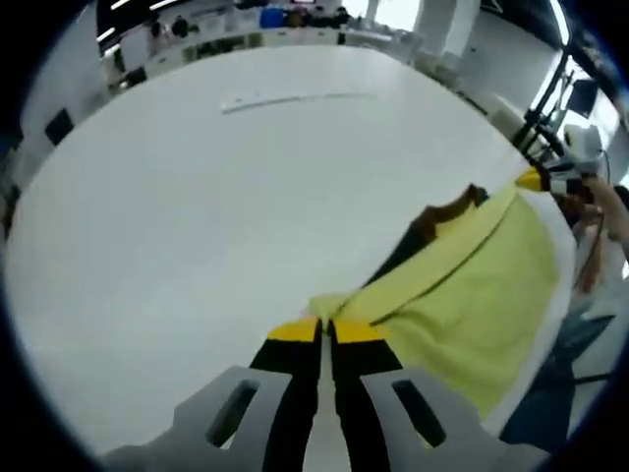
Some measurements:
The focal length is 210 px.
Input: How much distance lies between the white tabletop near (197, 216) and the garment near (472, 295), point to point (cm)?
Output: 26.0 cm
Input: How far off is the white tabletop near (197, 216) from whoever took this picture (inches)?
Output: 6.6 in
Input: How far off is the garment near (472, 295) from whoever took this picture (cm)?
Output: 14.5 cm
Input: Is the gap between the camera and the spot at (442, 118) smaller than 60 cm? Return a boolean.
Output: True
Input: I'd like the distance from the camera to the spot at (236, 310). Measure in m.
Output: 0.133 m
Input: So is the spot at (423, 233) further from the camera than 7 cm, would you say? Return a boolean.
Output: True
